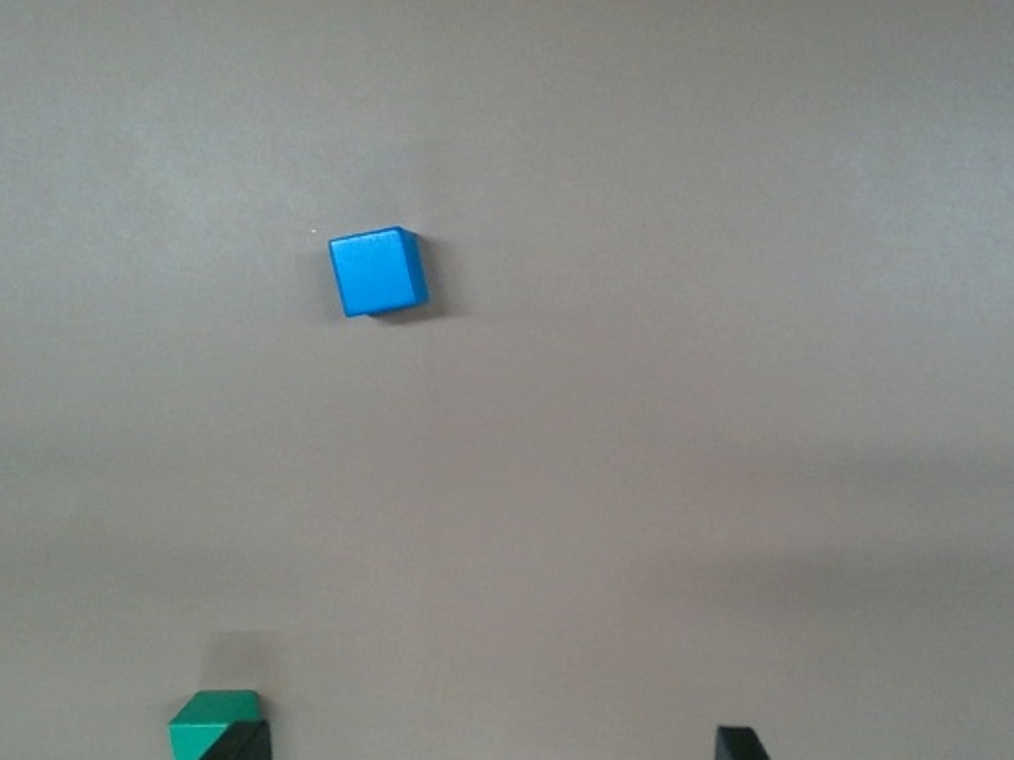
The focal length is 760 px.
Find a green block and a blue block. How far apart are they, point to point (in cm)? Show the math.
Green block: pixel (209, 712), depth ≈ 58.9 cm
Blue block: pixel (379, 271), depth ≈ 48.4 cm
Difference across the image ≈ 35.5 cm
Depth difference = 58.9 - 48.4 = 10.5 cm
Total distance = √(difference across the image² + depth difference²) = √(35.5² + 10.5²) = 37.0 cm
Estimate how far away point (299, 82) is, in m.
0.505
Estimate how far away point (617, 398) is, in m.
0.551
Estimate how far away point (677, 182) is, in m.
0.515
